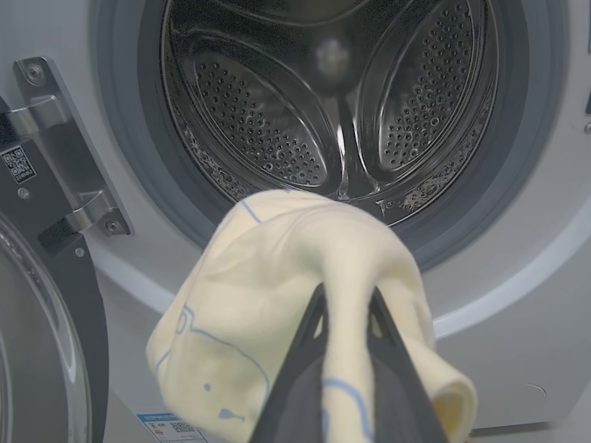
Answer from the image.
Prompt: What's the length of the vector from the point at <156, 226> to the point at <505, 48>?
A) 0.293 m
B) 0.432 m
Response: A

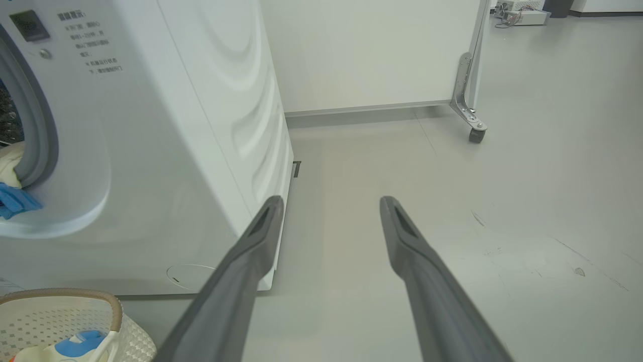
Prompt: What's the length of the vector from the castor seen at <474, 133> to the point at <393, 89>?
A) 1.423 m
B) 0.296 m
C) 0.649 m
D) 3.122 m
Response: B

